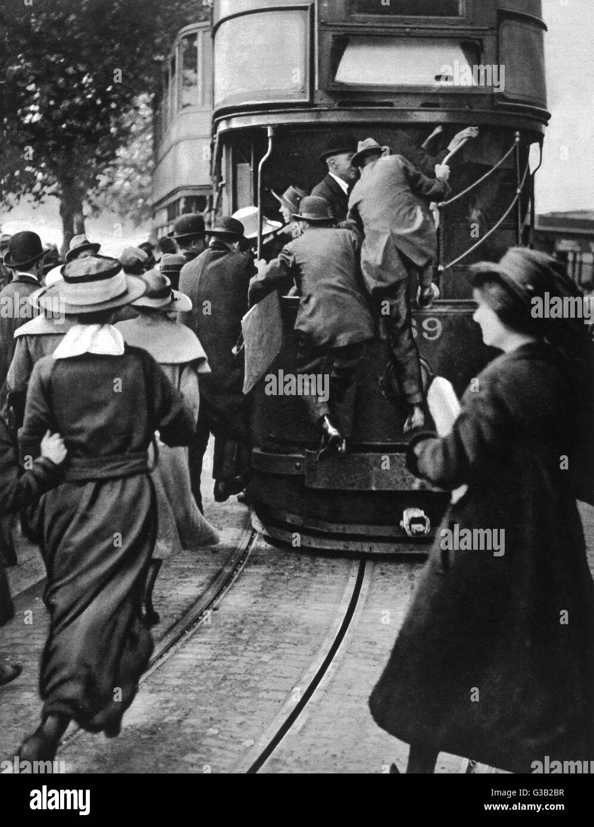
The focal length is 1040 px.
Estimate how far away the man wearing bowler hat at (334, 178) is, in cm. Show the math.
Edge pixels: (353, 136), (332, 212)
True span ≈ 32.4 cm
Span in the image = sqrt((353 - 332)^2 + (212 - 136)^2) = 79 px
Depth = focal length * true span / span in the image = 1040 * 32.4 / 79 = 426.5 cm
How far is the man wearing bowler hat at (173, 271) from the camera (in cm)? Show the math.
Edge pixels: (185, 256), (172, 288)
True span ≈ 14.4 cm
Span in the image = sqrt((185 - 172)^2 + (288 - 256)^2) = 35 px
Depth = focal length * true span / span in the image = 1040 * 14.4 / 35 = 427.9 cm
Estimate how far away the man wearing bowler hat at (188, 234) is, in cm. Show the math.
Edge pixels: (188, 213), (188, 261)
True span ≈ 20.3 cm
Span in the image = 261 - 213 = 48 px
Depth = focal length * true span / span in the image = 1040 * 20.3 / 48 = 439.8 cm
